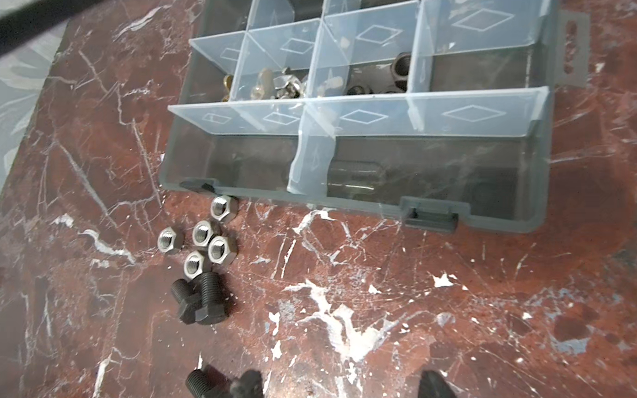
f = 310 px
What's the range from the camera to pixel (x=542, y=152)? -> around 159 millimetres
Verify: pixel (x=533, y=190) has smaller depth from the camera than pixel (x=244, y=137). Return a boolean. -> true
Estimate the camera's range to pixel (x=200, y=132). -> around 324 millimetres
Distance of pixel (x=135, y=360) relative to pixel (x=542, y=152)? -> around 389 millimetres
Under 600 millimetres from the camera, pixel (x=135, y=360)? Return a boolean. -> true
If you measured from the camera, would pixel (x=417, y=179) or pixel (x=284, y=231) be closer? -> pixel (x=417, y=179)
